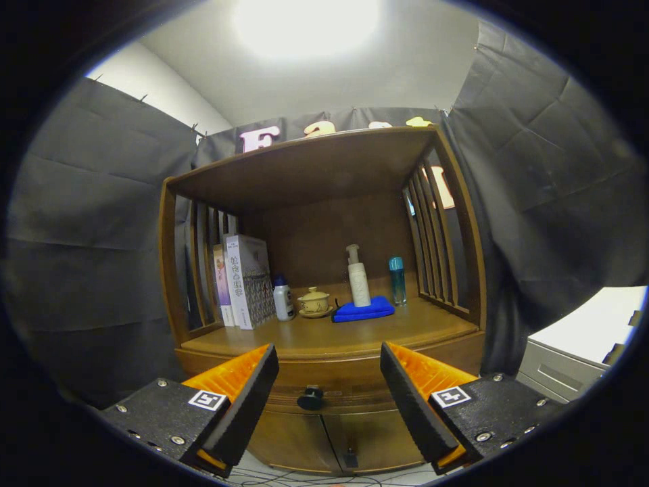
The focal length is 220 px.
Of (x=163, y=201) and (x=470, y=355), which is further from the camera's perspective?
(x=163, y=201)

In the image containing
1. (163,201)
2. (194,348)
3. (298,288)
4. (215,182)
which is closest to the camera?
(194,348)

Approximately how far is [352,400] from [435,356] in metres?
0.152

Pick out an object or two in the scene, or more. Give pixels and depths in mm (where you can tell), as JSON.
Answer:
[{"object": "dark drawer knob", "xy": [311, 397], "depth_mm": 253}, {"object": "wooden cabinet", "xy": [326, 433]}]

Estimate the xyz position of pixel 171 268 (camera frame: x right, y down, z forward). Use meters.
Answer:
(-0.296, 0.051, 0.352)

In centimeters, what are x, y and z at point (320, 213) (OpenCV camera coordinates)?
(-1.3, -10.6, 67.1)

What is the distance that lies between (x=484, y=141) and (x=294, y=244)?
46.70 inches

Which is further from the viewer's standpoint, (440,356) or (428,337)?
(428,337)

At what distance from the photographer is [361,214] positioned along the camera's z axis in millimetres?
654

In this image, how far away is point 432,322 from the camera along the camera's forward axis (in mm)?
347

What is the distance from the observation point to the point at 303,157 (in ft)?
1.288

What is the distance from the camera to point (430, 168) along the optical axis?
0.397 m

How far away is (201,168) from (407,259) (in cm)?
59.3

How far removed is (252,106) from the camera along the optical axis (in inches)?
72.69

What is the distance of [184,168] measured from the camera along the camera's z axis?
3.498 feet

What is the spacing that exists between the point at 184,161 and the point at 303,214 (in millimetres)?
1007

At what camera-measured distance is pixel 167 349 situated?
2.303 feet

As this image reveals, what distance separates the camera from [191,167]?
3.728ft
